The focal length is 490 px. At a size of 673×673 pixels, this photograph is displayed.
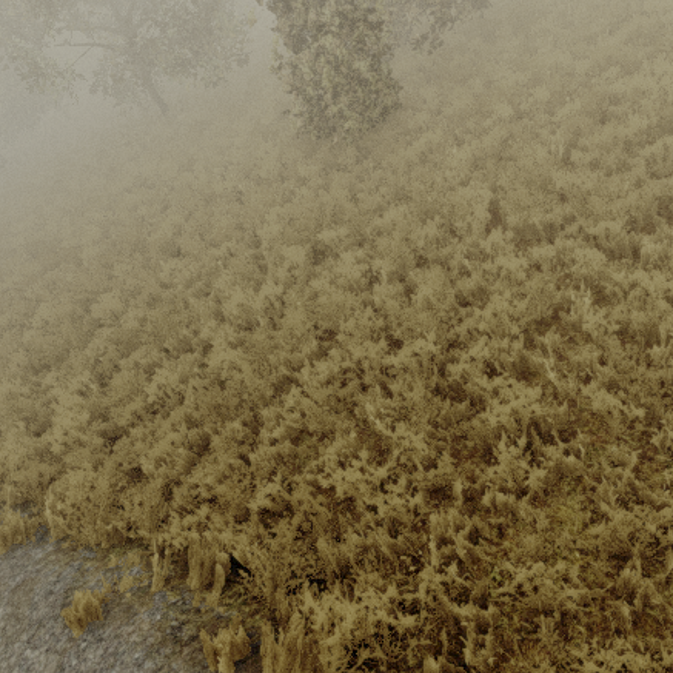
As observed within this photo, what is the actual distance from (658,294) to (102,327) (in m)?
9.72

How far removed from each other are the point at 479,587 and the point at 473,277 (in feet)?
11.8

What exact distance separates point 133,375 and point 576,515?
20.4ft

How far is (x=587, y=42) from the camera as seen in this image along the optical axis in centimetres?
1087

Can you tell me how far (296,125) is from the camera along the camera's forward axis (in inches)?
456

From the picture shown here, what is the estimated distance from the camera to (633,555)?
12.3 feet

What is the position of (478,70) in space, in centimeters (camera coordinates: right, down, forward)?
(329, -625, 1146)

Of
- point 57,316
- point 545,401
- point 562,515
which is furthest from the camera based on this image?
point 57,316

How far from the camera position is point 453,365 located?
17.9 ft

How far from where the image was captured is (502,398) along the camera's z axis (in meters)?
4.86

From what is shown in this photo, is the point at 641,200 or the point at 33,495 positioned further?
the point at 33,495

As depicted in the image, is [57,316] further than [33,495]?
Yes

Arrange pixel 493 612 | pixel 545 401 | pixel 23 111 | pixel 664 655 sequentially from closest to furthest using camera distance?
pixel 664 655 → pixel 493 612 → pixel 545 401 → pixel 23 111

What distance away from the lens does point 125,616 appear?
15.1ft

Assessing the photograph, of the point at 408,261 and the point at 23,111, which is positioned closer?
the point at 408,261

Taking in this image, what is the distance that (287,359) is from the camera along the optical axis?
665 centimetres

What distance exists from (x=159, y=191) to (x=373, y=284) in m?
9.26

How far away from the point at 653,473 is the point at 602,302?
2.16 m

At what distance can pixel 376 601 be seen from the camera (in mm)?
3744

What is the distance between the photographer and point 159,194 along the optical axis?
1374 centimetres

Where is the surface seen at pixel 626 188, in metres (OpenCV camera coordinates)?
(3.75, -1.94, 6.48)

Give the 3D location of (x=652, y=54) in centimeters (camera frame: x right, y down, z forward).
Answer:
(577, -518, 908)

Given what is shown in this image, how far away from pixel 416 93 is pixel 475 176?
5848 mm
